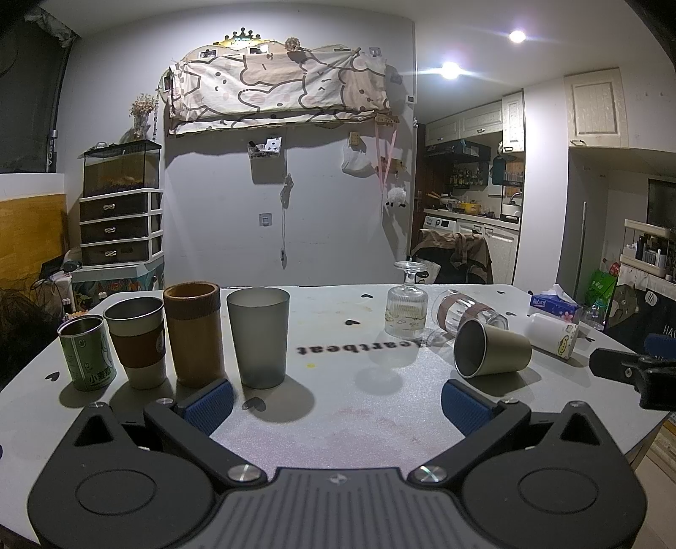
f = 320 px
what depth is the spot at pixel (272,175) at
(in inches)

48.1 inches

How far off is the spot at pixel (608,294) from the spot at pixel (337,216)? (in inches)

68.2 inches

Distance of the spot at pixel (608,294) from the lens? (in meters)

1.436 meters

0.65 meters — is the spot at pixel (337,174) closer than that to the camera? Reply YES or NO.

NO

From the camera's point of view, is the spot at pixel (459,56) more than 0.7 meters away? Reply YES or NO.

YES

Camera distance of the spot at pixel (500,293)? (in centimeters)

82.4 centimeters

